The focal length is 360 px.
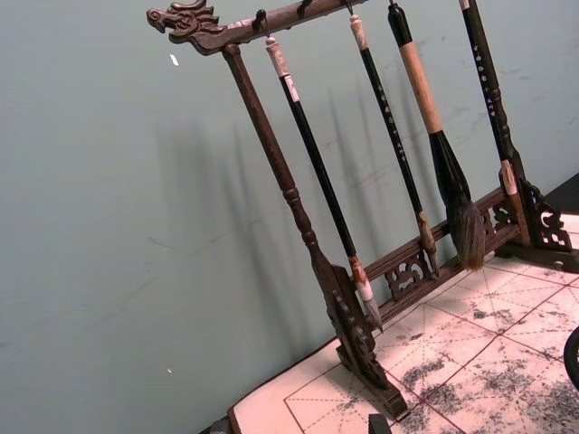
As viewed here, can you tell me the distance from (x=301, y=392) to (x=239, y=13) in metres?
0.400

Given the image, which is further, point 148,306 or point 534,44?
point 534,44

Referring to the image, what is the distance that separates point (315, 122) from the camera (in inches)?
15.71

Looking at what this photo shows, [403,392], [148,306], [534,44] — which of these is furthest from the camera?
[534,44]

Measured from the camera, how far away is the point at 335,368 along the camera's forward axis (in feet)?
1.176

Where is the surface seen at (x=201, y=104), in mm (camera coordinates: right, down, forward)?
(-90, -117, 364)

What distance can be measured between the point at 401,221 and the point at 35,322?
1.349ft

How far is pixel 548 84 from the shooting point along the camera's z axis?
51.4 centimetres

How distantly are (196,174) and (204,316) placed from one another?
15.3 centimetres

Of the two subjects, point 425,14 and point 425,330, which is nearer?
point 425,330

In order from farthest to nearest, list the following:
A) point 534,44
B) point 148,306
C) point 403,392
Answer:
point 534,44, point 148,306, point 403,392

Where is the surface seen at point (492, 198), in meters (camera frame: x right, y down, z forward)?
(0.217, -0.022, 0.376)

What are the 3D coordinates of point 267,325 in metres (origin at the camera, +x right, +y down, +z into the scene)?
(-0.025, 0.123, 0.409)

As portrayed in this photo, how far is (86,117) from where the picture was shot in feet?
1.091

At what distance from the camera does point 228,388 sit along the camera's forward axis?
0.400 m

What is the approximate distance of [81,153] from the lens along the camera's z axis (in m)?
0.335

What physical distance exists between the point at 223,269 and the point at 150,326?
9.5cm

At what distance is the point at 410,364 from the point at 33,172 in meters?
0.389

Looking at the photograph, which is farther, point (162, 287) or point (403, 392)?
point (162, 287)

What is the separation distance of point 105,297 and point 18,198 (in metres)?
0.122

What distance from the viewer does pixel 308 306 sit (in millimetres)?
422

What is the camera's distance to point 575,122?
542mm

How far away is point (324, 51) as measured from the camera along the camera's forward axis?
0.391 meters
